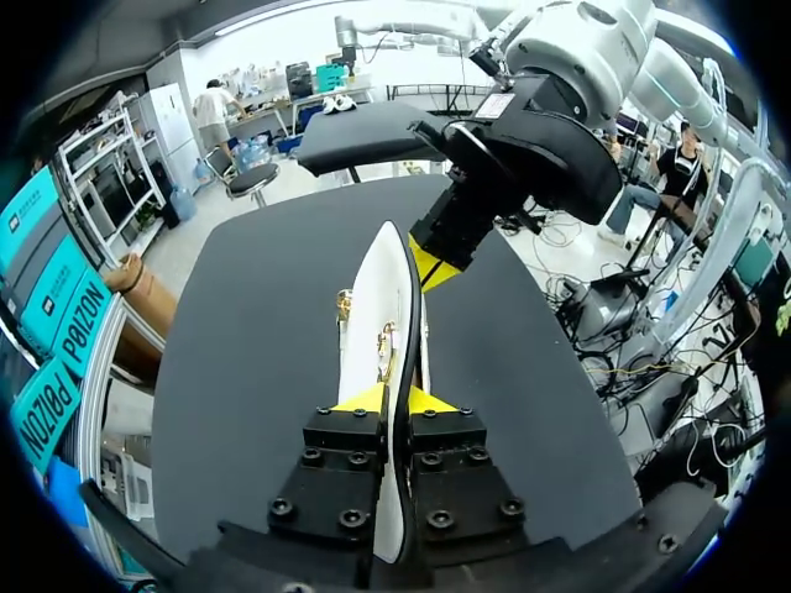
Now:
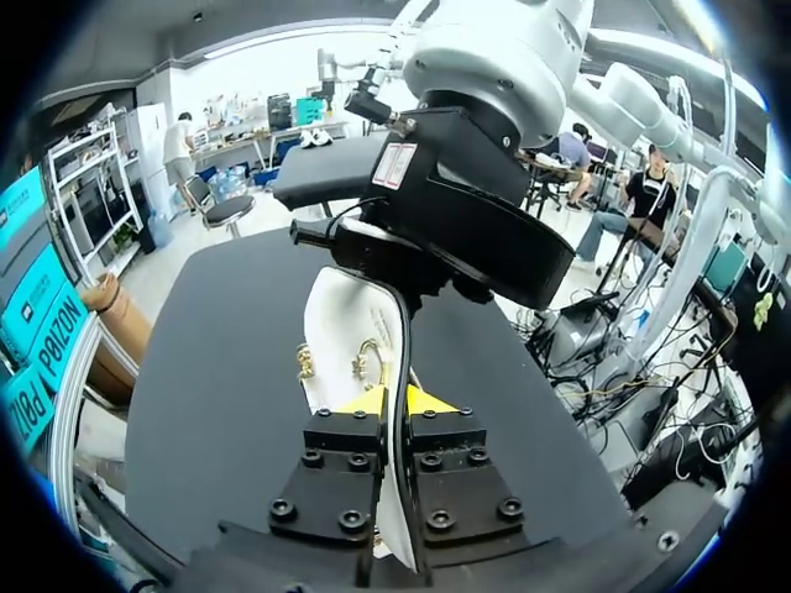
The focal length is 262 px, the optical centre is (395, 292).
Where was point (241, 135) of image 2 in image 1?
[261, 105]
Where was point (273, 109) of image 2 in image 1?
[293, 78]
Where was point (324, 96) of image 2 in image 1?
[345, 63]
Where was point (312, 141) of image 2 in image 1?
[335, 107]
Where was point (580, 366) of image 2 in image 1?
[607, 341]
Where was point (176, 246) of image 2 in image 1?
[200, 219]
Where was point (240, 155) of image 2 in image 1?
[261, 124]
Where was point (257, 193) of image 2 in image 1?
[281, 160]
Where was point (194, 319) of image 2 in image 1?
[220, 292]
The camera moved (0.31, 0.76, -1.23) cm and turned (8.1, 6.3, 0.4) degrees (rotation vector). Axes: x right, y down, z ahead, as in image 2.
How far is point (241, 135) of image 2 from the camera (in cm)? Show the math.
Same point in image 1: (261, 105)
Lens distortion: too large to triangulate
Estimated depth ~ 339.0 cm
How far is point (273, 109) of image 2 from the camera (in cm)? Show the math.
Same point in image 1: (293, 78)
Lens distortion: too large to triangulate
Estimated depth ~ 317.8 cm
